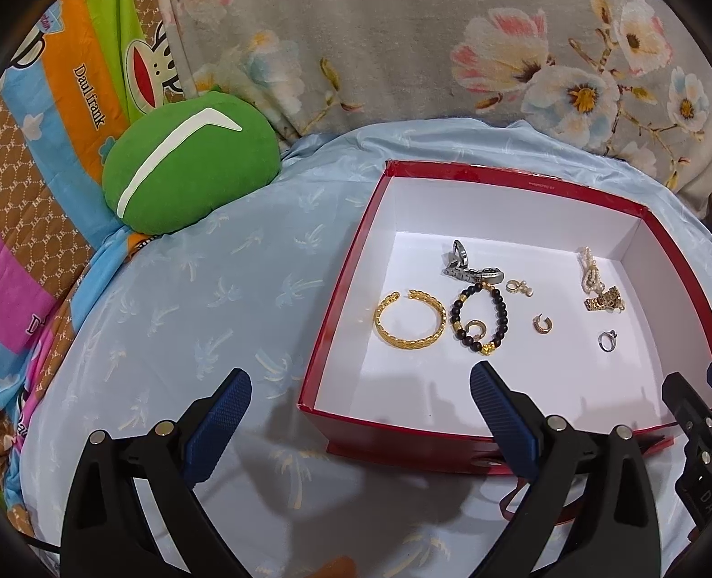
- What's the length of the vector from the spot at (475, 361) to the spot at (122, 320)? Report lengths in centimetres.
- 41.6 cm
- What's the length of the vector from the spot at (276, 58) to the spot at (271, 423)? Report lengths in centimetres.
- 56.1 cm
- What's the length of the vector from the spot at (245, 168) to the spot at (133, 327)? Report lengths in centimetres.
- 32.2 cm
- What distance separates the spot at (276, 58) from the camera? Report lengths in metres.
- 0.365 m
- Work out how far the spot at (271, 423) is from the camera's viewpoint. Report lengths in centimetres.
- 18.5 cm
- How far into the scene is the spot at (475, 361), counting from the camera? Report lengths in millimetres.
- 199 mm
